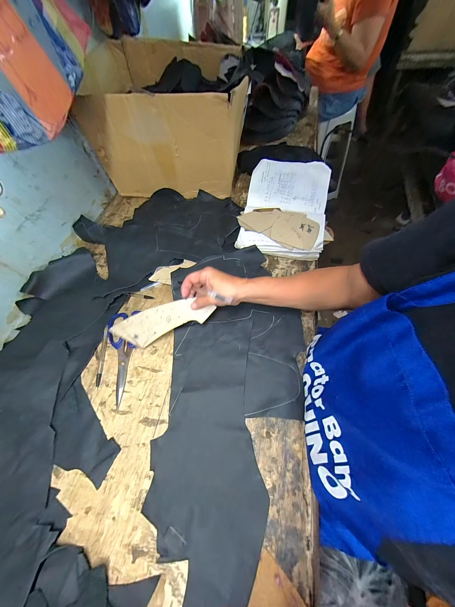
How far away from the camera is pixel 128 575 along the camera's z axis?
0.27m

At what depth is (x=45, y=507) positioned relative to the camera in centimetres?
30.9

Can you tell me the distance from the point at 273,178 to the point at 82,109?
1.495 ft

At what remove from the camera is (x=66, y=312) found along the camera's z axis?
44.8 cm

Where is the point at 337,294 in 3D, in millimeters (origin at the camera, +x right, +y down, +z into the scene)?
(183, -16, 352)

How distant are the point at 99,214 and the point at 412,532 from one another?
2.760ft

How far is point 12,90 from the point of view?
26.5 cm

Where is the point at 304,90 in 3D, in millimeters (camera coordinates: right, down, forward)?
(262, -725, 721)

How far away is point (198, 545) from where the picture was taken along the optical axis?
27.7cm

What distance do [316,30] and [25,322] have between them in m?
1.48

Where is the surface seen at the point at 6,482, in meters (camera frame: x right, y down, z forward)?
(-0.333, 0.269, 0.319)

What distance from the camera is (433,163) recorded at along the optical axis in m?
1.42

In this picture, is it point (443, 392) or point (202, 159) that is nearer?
point (443, 392)

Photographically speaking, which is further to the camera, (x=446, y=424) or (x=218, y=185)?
(x=218, y=185)

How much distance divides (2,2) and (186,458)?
0.64 metres

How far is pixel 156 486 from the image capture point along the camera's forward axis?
0.32 metres

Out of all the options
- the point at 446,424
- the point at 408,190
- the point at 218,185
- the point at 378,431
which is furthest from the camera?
the point at 408,190

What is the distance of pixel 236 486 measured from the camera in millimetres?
311

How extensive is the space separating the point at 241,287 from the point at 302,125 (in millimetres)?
806

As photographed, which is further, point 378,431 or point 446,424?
point 378,431

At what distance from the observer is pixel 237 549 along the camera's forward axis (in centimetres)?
27.4

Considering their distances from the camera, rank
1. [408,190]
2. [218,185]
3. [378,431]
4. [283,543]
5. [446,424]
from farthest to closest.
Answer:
[408,190] > [218,185] > [283,543] > [378,431] > [446,424]

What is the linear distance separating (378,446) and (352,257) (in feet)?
4.98
